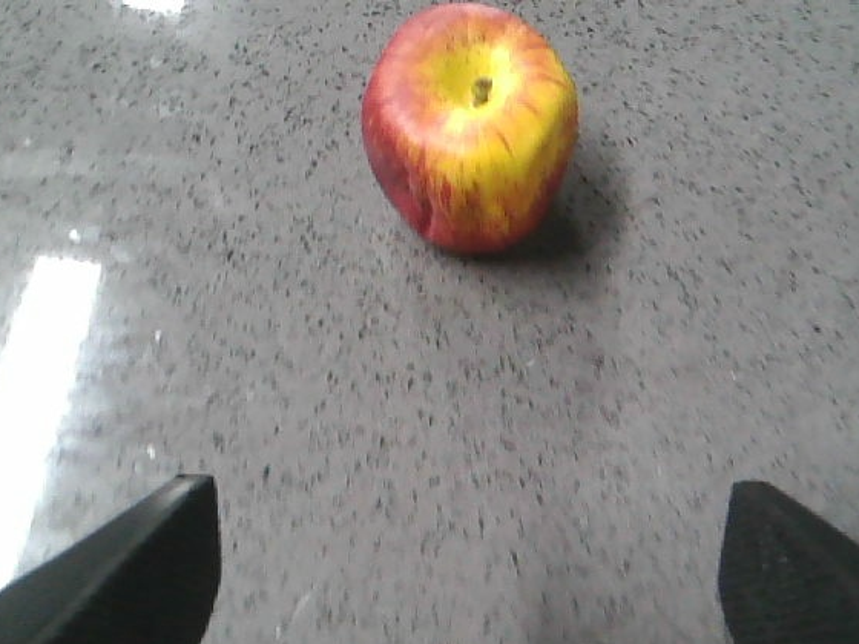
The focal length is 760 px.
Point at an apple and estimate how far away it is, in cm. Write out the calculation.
Pixel: (471, 100)
Endpoints: (369, 77), (563, 174)
Size in pixels = sqrt((563 - 369)^2 + (174 - 77)^2) = 217 px
Physical size: about 6.9 cm
Distance from the camera = focal length * physical size / size in pixels = 760 * 6.9 / 217 = 24.2 cm
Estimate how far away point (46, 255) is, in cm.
27.2
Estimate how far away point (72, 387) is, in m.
0.258
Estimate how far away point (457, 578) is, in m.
0.248
